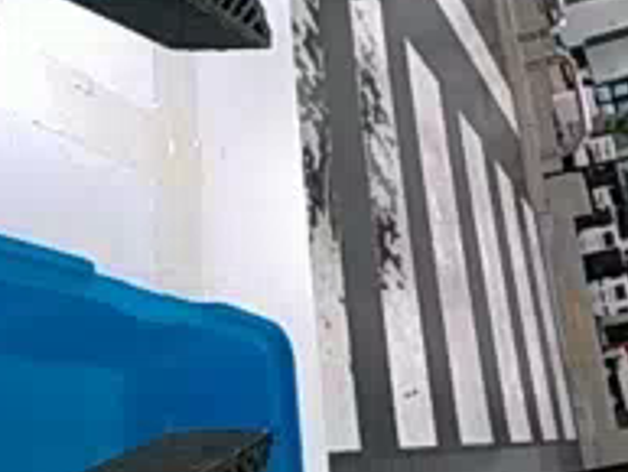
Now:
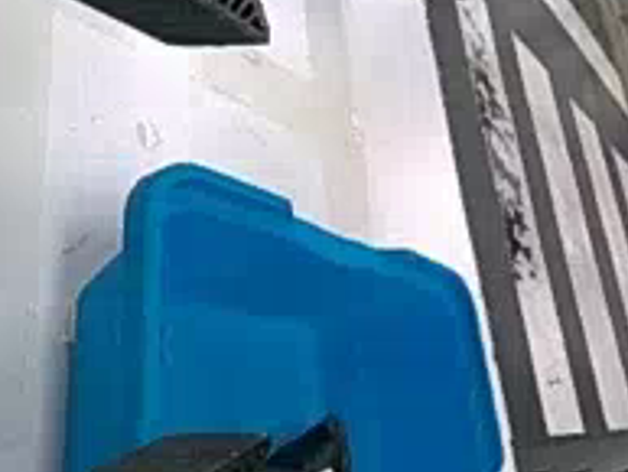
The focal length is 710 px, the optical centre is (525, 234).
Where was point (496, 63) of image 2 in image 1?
[384, 67]
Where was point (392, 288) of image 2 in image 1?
[205, 339]
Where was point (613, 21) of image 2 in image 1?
[510, 36]
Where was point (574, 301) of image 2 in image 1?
[440, 313]
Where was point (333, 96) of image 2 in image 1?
[174, 127]
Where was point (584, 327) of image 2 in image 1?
[447, 340]
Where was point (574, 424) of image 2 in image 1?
[427, 437]
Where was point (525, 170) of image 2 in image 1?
[403, 178]
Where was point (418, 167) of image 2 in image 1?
[262, 201]
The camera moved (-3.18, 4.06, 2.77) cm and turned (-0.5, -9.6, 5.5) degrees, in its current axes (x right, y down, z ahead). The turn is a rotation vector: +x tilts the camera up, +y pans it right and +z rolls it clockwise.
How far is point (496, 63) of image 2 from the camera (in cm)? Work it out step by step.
In image 1: (384, 67)
Lens distortion: small
With the camera's turn undone = (384, 67) rotated by (0.5, 9.6, -5.5) degrees = (489, 72)
Disparity in y = 72 − 63 = 9 px, too small to triangulate
Depth by eye ≈ 352.1 cm
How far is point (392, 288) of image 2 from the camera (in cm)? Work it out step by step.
In image 1: (205, 339)
Lens distortion: small
With the camera's turn undone = (205, 339) rotated by (0.5, 9.6, -5.5) degrees = (350, 350)
Disparity in y = 350 − 288 = 62 px
Pixels from centre = 350 − 234 = 116 px
Depth = (focal length × move down − pixels from centre × move ahead) ÷ disparity = (710 × 4.06 − 116 × 2.77) ÷ 62 = (2882.6 − 321.32) ÷ 62 = 2561.28 ÷ 62 = 41.3 cm
